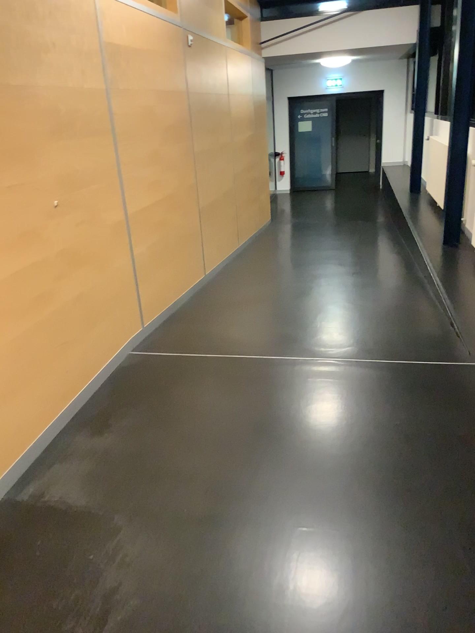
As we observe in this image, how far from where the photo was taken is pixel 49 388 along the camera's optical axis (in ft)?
8.21

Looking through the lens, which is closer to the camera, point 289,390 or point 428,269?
point 289,390

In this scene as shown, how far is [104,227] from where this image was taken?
9.94 ft

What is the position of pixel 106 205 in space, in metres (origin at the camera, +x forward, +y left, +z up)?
(3.06, 0.76, 0.61)

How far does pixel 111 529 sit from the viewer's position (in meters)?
1.91

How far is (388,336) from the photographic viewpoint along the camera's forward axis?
11.0 ft

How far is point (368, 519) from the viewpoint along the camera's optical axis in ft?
6.14

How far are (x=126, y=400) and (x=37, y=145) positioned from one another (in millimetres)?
1322

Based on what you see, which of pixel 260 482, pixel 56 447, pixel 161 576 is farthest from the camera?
pixel 56 447

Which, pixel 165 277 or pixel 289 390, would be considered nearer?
pixel 289 390

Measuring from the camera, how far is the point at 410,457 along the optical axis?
85.4 inches

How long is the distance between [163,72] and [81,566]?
11.4 feet

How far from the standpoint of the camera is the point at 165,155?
162 inches

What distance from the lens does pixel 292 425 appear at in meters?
2.46

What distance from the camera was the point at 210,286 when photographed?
4770 millimetres

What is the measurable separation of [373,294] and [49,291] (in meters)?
2.60

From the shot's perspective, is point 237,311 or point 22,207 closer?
point 22,207

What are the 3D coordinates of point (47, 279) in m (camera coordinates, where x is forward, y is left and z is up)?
(2.45, 0.88, 0.14)

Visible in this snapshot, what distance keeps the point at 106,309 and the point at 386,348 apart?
1681 millimetres

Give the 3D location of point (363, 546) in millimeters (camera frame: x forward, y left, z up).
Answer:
(1760, -426, -793)

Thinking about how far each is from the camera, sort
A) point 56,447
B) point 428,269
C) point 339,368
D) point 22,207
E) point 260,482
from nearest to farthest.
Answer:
point 260,482, point 22,207, point 56,447, point 339,368, point 428,269

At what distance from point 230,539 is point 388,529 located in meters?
0.55

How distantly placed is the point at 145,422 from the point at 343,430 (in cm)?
95
